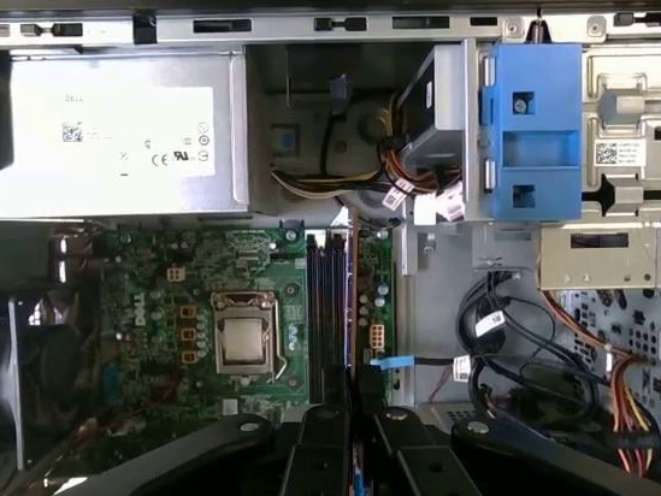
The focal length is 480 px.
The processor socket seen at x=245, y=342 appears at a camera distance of 37 centimeters.
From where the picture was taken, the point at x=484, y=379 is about 39 centimeters away.
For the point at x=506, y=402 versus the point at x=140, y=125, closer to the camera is the point at x=140, y=125.
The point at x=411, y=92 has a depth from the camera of 29 centimeters.
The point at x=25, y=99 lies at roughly 23 centimeters from the camera.
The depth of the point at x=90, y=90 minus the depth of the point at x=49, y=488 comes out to -9 centimeters.
